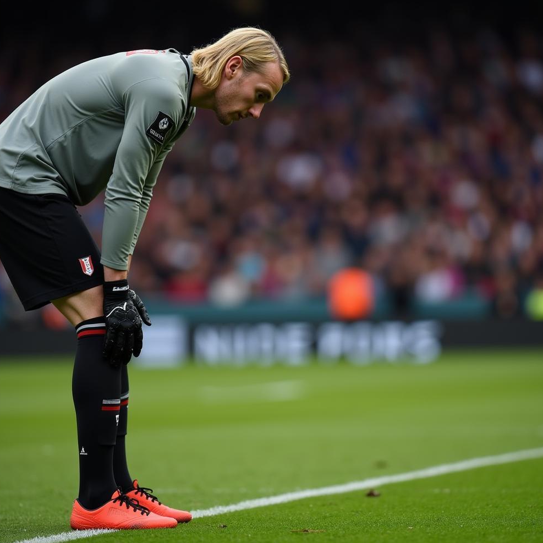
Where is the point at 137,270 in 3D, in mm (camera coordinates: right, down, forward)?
(-2522, -21, 35003)

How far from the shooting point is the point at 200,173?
4047cm

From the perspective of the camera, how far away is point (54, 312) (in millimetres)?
32881

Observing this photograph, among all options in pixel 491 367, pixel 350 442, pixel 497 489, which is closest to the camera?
pixel 497 489

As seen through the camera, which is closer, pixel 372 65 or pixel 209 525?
pixel 209 525

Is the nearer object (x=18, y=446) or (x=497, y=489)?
(x=497, y=489)

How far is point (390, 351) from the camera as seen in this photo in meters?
32.4

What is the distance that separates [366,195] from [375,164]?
1.71 metres

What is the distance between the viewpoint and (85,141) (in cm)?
754

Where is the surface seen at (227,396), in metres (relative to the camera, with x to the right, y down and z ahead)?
(-0.53, 1.52, 22.47)

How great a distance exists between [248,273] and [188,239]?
193 cm

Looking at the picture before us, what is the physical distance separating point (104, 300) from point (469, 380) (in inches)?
716

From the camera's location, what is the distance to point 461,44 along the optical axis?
44240mm

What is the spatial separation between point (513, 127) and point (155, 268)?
10.0m

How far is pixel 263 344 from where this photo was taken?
32.3 m

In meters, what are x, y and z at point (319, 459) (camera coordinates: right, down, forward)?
(0.33, 1.29, 12.72)

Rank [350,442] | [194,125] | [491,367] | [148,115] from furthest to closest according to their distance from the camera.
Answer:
[194,125] → [491,367] → [350,442] → [148,115]

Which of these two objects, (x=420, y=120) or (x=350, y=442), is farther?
(x=420, y=120)

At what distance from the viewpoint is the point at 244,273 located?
35.1 m

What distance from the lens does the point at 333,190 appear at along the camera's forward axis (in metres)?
39.0

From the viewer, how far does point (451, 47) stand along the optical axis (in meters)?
44.1

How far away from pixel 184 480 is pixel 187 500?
148 centimetres

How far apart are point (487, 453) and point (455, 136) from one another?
28.2 m
